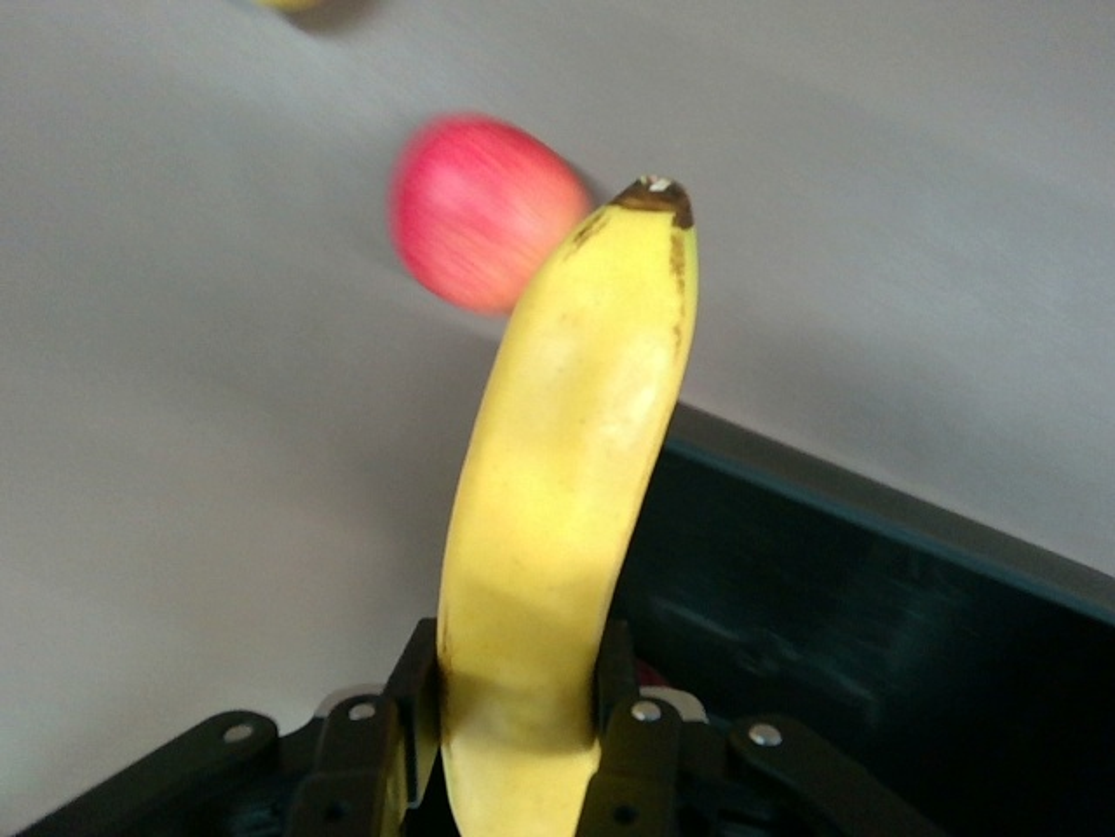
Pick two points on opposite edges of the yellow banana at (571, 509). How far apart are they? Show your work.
Real size: about 3.4 cm
Opposite edges: (458, 484), (633, 523)
Size in the image = sqrt((633 - 458)^2 + (523 - 484)^2) = 179 px
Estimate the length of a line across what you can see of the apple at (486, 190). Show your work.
Real size: about 7.0 cm
Opposite edges: (417, 278), (531, 135)
Size in the image = sqrt((531 - 417)^2 + (278 - 135)^2) = 183 px
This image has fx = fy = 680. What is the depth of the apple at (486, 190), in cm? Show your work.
Depth = focal length * real size / size in the image = 680 * 7.0 / 183 = 26.0 cm
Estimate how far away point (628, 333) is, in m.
0.113
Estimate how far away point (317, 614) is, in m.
0.387
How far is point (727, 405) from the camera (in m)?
0.329
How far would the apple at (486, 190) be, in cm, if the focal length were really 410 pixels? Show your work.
Depth = focal length * real size / size in the image = 410 * 7.0 / 183 = 15.7 cm
